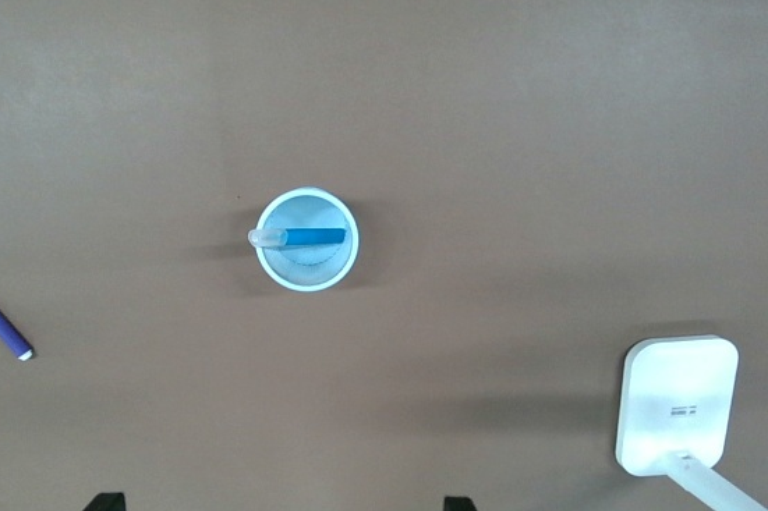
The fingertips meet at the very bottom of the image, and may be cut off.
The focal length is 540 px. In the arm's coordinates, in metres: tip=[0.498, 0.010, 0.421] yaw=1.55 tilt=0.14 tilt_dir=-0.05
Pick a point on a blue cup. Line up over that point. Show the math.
Blue cup: pixel (310, 270)
Spot straight below the gripper: (310, 288)
Offset right in the image ≈ -0.002 m
Offset up in the image ≈ 0.005 m
Image right, in the arm's axes = (cos(yaw), sin(yaw)) = (cos(1.55), sin(1.55)) = (0.021, 1.000)
Image up, in the arm's axes = (-sin(yaw), cos(yaw)) = (-1.000, 0.021)
Move = offset right · image right + offset up · image up = -0.002 · (0.021, 1.000) + 0.005 · (-1.000, 0.021) = (-0.005, -0.002) m
Target = tip + move = (0.498, 0.010) + (-0.005, -0.002) = (0.493, 0.008) m
Distance to move = √((-0.005)² + (-0.002)²) = 0.005 m
Lined up already (within 0.02 m)? 0.005 < 0.02, so yes
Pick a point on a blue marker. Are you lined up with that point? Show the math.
Blue marker: pixel (310, 238)
Spot straight below the gripper: (310, 288)
Offset right in the image ≈ -0.001 m
Offset up in the image ≈ 0.039 m
Image right, in the arm's axes = (cos(yaw), sin(yaw)) = (cos(1.55), sin(1.55)) = (0.021, 1.000)
Image up, in the arm's axes = (-sin(yaw), cos(yaw)) = (-1.000, 0.021)
Move = offset right · image right + offset up · image up = -0.001 · (0.021, 1.000) + 0.039 · (-1.000, 0.021) = (-0.039, 0.000) m
Target = tip + move = (0.498, 0.010) + (-0.039, 0.000) = (0.459, 0.010) m
Distance to move = √((-0.039)² + 0.000²) = 0.039 m
Lined up (within 0.02 m)? 0.039 ≥ 0.02, so no
